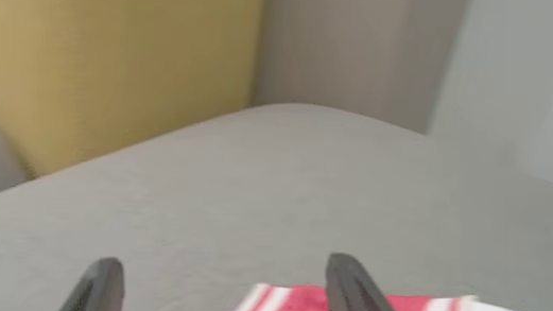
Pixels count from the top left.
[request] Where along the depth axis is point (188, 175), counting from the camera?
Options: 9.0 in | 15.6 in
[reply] 15.6 in
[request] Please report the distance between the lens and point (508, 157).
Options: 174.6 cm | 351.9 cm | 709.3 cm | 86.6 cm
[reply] 86.6 cm
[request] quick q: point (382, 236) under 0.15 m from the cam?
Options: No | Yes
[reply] No
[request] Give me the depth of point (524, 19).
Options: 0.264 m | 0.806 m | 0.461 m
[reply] 0.806 m
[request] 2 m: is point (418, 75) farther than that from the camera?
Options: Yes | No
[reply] No
